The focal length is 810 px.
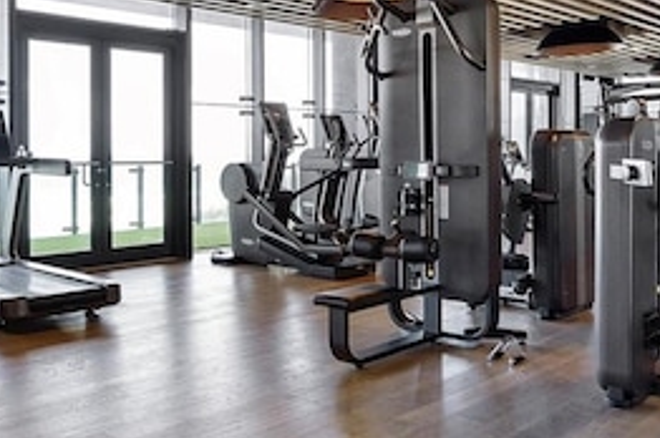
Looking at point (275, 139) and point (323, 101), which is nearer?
point (275, 139)

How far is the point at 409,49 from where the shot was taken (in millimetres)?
5270

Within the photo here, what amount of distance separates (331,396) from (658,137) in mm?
2071

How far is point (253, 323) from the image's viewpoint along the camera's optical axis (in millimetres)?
5940

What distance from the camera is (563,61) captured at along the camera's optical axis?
14727 millimetres

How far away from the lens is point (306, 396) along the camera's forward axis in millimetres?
4165

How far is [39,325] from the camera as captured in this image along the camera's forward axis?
5.93 meters

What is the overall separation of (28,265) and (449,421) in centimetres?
460

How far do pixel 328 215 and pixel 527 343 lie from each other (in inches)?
148

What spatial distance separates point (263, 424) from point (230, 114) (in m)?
6.92

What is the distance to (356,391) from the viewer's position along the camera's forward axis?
167 inches

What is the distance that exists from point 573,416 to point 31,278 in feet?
14.5

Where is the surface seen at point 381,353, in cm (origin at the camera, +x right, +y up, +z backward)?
(30, -77, -480)

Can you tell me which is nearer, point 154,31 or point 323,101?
point 154,31

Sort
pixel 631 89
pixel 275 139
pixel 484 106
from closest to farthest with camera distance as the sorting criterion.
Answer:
pixel 484 106 < pixel 631 89 < pixel 275 139

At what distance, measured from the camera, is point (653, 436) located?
3556mm

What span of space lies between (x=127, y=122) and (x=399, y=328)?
4.95 m

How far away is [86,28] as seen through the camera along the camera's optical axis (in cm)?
862

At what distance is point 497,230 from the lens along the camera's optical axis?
5.03 m

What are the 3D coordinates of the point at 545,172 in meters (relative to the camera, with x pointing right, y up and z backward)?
(1.65, 0.37, -6.21)

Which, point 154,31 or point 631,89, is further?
point 154,31

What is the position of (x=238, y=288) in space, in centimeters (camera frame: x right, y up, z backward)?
(-84, -61, -745)

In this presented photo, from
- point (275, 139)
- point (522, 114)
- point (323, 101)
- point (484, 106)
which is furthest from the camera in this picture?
point (522, 114)
